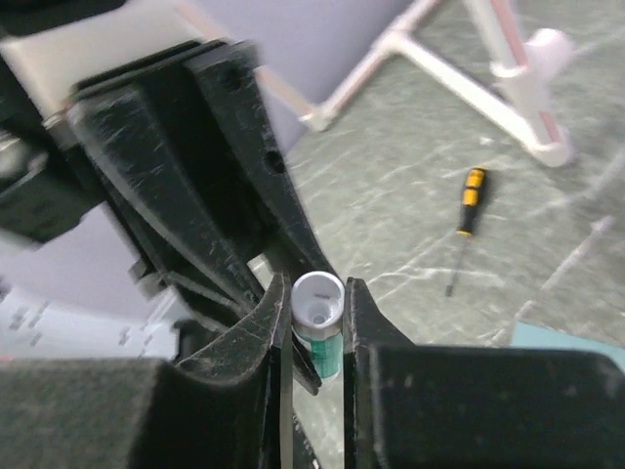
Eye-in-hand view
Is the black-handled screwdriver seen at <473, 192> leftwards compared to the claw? Nope.
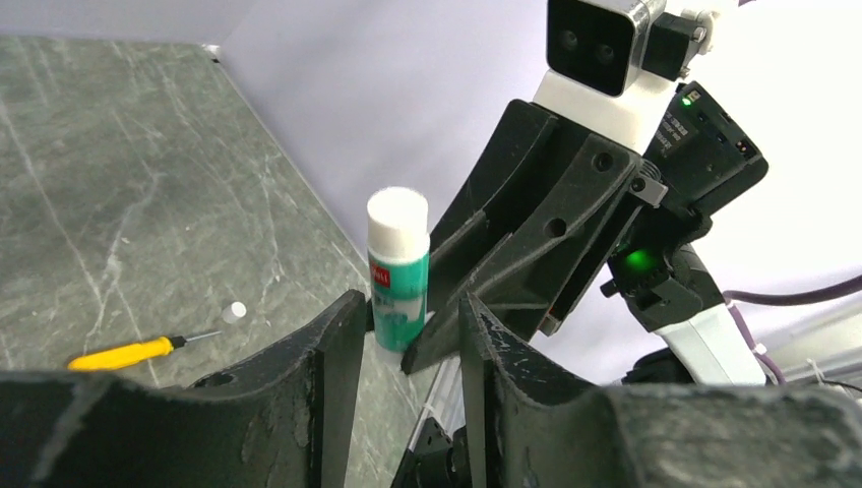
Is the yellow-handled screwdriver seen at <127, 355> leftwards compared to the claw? Yep.
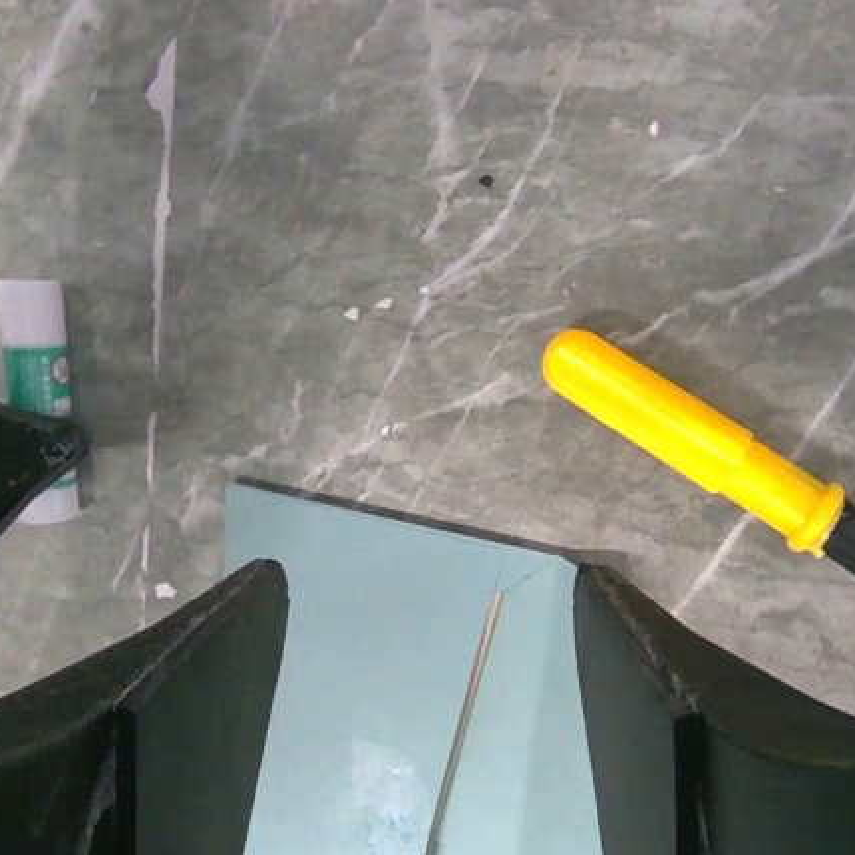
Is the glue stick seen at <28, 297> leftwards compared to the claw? Yep.
